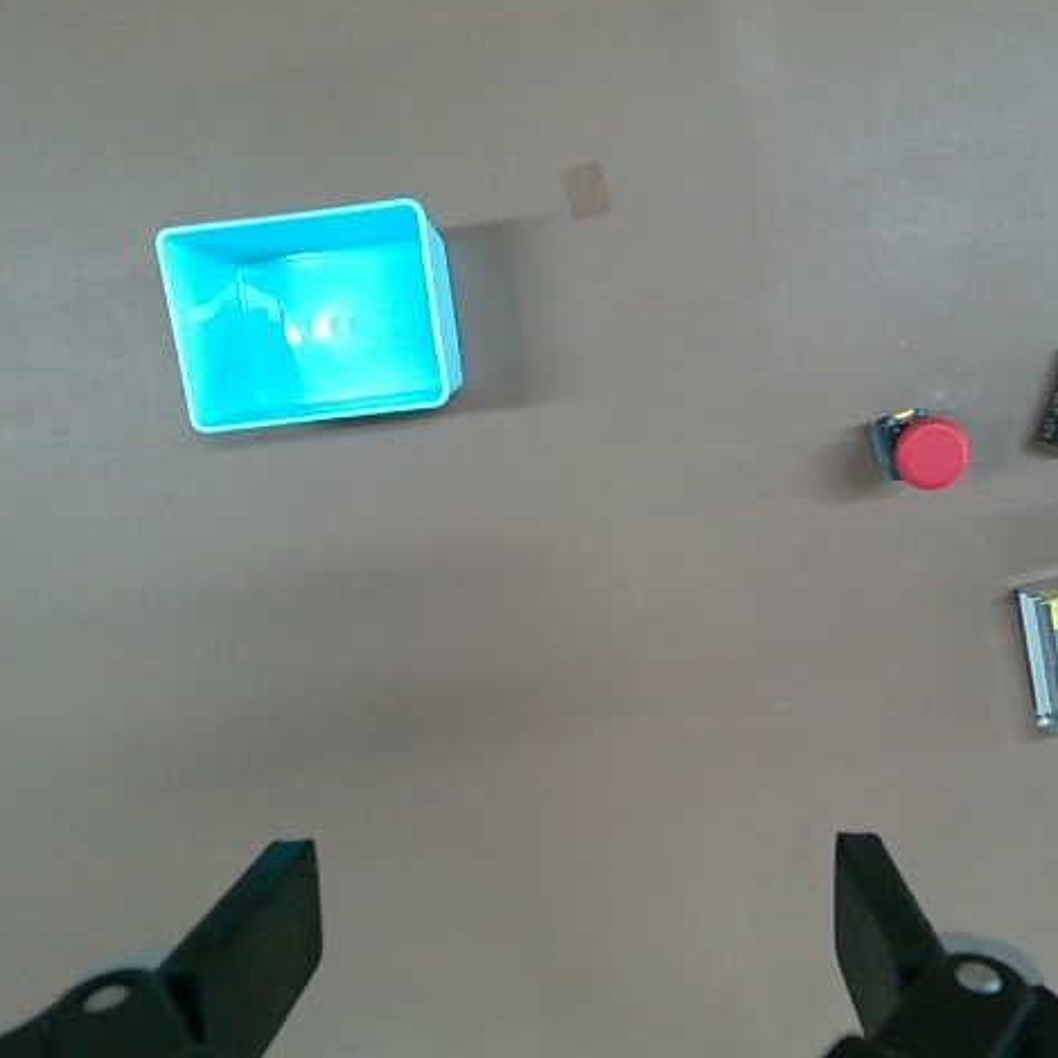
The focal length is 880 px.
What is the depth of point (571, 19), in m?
0.498
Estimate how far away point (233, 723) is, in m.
0.581
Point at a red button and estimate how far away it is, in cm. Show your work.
Position in the image: (932, 450)
Opposite edges: (896, 453), (968, 453)
Span in the image = 968 - 896 = 72 px
Actual span ≈ 3.9 cm
Depth = focal length * actual span / span in the image = 880 * 3.9 / 72 = 47.7 cm
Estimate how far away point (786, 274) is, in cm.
52.2
